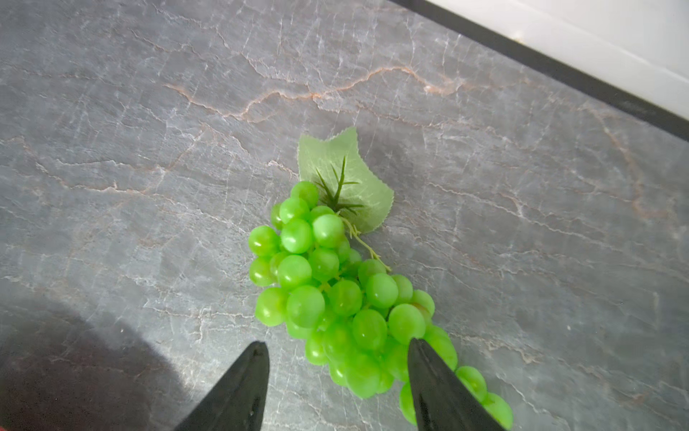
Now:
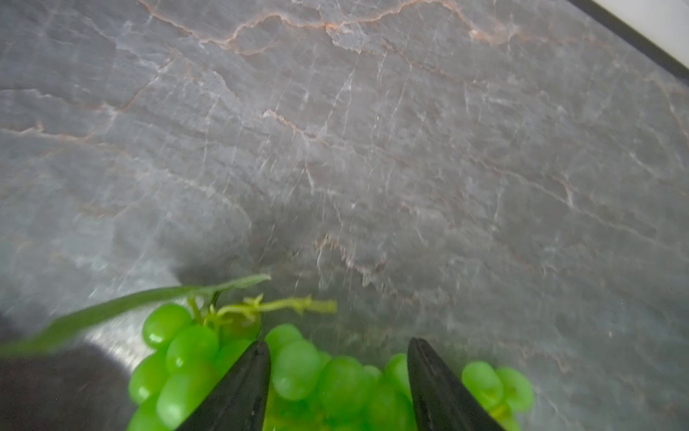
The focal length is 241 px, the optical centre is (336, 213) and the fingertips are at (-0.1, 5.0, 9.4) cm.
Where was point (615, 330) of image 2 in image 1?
[574, 324]
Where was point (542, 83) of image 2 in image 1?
[487, 121]
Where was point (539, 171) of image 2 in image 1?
[490, 190]
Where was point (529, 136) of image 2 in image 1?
[479, 163]
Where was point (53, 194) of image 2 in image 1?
[122, 232]
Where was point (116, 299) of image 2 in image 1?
[162, 307]
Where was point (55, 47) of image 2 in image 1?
[126, 131]
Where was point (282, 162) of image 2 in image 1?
[282, 198]
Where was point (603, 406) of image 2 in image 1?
[569, 395]
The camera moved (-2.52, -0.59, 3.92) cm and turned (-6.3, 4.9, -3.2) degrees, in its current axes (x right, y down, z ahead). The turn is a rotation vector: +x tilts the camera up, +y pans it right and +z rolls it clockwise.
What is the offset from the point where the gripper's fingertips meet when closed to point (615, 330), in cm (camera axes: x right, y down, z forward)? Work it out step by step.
Same point in image 1: (574, 324)
Lens distortion: small
Without the rotation = (574, 324) rotated by (6.3, -4.9, 3.2) degrees = (523, 298)
Disparity in x = 523 - 615 = -92 px
Pixels from centre = 523 - 336 = 187 px
Depth = (focal length * move right - pixels from centre * move ahead) / disparity = (241 * (-2.52) - 187 * 3.92) / (-92) = (-607.32 - 733.04) / (-92) = -1340.36 / (-92) = 14.6 cm
Right of the camera ~ 17.0 cm
Down from the camera ~ 6.6 cm
Offset = (right, down, depth) - fingertips = (17.0, 6.6, 14.6) - (-0.1, 5.0, 9.4) = (17.1, 1.6, 5.2) cm
Would the fingertips close on that exact spot? no
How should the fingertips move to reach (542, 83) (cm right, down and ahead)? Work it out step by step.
Same point in image 1: (487, 121)
Lens distortion: small
Without the rotation = (487, 121) rotated by (6.3, -4.9, 3.2) degrees = (471, 103)
Disparity in x = 471 - 542 = -71 px
Pixels from centre = 471 - 336 = 135 px
Depth = (focal length * move right - pixels from centre * move ahead) / disparity = (241 * (-2.52) - 135 * 3.92) / (-71) = (-607.32 - 529.2) / (-71) = -1136.52 / (-71) = 16.0 cm
Right of the camera ~ 13.7 cm
Down from the camera ~ -8.0 cm
Offset = (right, down, depth) - fingertips = (13.7, -8.0, 16.0) - (-0.1, 5.0, 9.4) = (13.8, -13.0, 6.6) cm
Would the fingertips close on that exact spot? no
